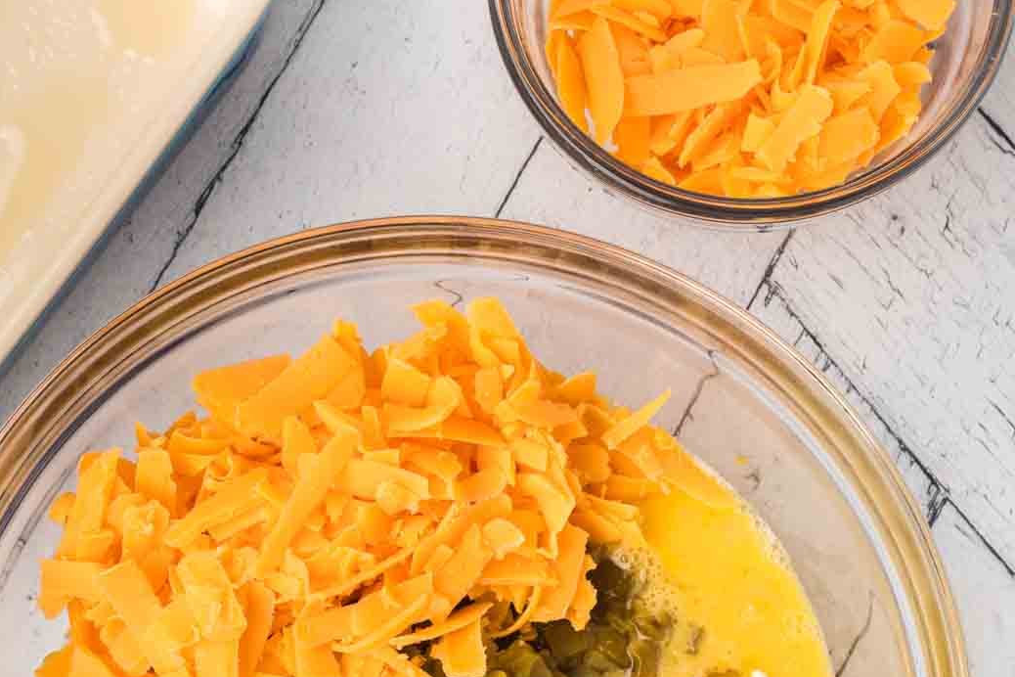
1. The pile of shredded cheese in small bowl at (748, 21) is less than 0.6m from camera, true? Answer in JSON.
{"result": true}
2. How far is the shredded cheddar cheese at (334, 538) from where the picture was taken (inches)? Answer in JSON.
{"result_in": 17.9}
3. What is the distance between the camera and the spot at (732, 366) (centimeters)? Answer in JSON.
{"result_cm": 50.5}
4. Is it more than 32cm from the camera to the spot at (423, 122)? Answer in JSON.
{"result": true}
